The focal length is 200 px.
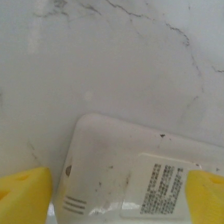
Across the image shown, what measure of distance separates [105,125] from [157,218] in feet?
0.182

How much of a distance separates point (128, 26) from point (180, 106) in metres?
0.053

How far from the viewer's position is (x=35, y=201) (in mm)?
79

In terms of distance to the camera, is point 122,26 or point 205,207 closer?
point 205,207

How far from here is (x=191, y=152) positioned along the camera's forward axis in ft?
0.344

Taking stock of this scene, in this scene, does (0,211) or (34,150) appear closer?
(0,211)

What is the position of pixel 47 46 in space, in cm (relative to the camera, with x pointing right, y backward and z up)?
(-2.7, -8.7, 2.8)

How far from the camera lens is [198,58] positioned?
0.118m

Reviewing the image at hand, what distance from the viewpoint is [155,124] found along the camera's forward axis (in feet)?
0.371

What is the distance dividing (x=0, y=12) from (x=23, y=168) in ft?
0.210

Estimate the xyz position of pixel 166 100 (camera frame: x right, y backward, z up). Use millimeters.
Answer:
(31, -114, 7)

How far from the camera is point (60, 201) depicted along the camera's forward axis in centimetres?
8.8

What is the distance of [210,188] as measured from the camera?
71mm

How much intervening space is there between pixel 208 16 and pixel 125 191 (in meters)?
0.107

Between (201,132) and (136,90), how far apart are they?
0.180ft

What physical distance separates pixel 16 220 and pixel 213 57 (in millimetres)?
129

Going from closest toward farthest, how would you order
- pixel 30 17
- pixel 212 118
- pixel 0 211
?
pixel 0 211 < pixel 30 17 < pixel 212 118

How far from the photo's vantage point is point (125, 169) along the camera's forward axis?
8.9cm

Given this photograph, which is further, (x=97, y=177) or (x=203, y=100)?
(x=203, y=100)

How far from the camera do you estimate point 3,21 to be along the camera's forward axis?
80 mm

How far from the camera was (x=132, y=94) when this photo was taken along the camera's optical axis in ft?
0.345

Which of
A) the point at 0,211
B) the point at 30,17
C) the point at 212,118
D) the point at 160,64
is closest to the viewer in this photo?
the point at 0,211

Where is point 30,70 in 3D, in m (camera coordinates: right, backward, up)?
(-0.034, -0.086, 0.017)
